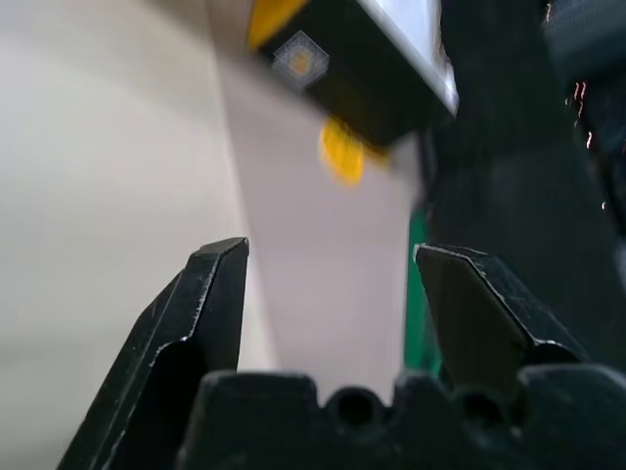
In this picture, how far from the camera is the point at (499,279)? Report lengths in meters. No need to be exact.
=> ~0.07 m
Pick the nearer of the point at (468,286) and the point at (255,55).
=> the point at (468,286)
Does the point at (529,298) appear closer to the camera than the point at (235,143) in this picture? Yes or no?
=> yes
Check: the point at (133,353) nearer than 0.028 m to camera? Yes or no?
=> no
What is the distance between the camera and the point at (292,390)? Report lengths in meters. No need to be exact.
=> ~0.06 m
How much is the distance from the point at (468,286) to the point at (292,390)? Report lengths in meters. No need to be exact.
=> ~0.04 m
